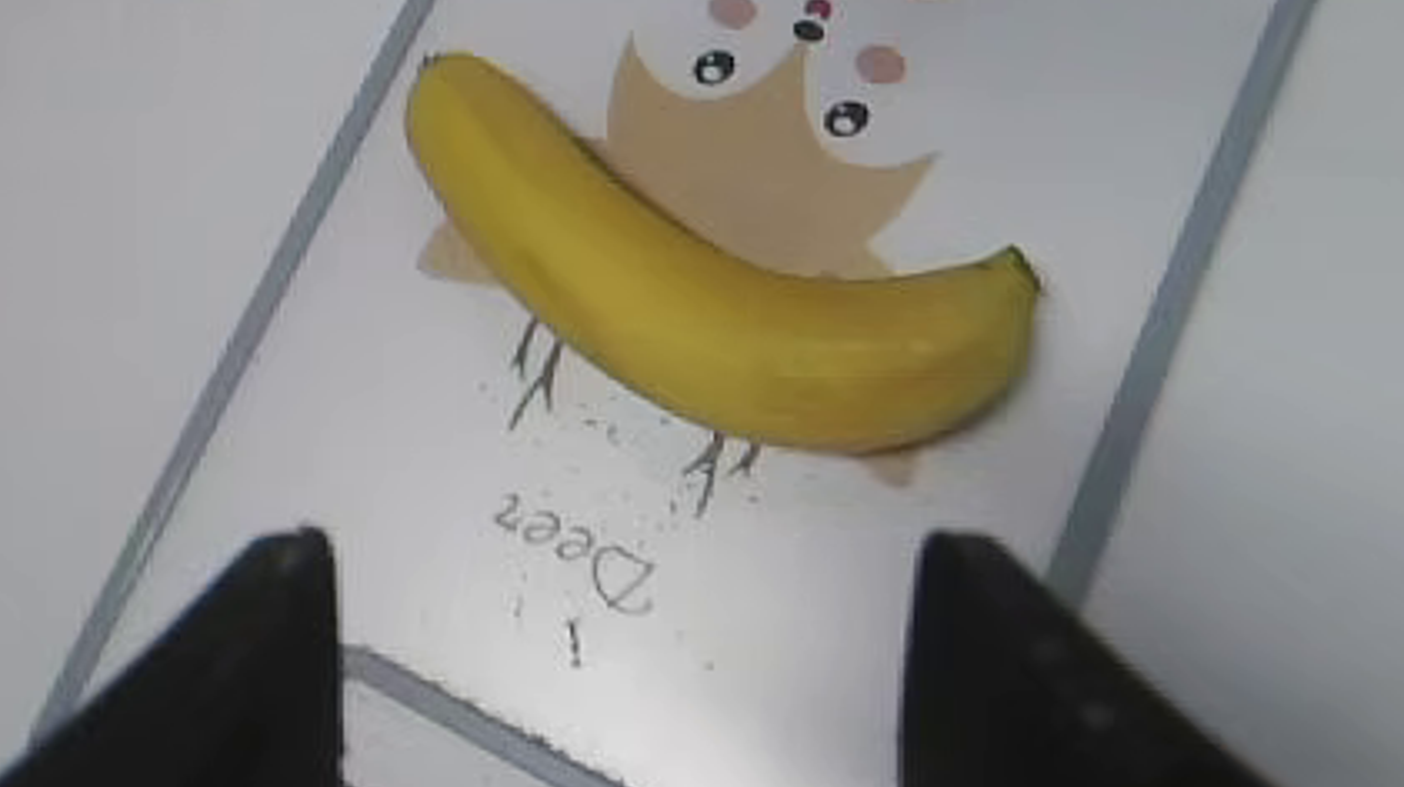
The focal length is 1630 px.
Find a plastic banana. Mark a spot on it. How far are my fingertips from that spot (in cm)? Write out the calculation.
Where the fingertips would meet: at (617, 663), depth ≈ 12.0 cm
Plastic banana: at (792, 361), depth ≈ 36.1 cm
Forward = object depth - fingertip depth = 36.1 - 12.0 = 24.1 cm
Right of the fingertips ≈ 4.3 cm
Down from the fingertips ≈ -0.1 cm
Distance = √(forward² + right² + down²) = √(24.1² + 4.3² + (-0.1)²) = 24.5 cm
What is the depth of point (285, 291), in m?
0.434
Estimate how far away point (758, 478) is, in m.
0.395
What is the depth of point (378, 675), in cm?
40.2
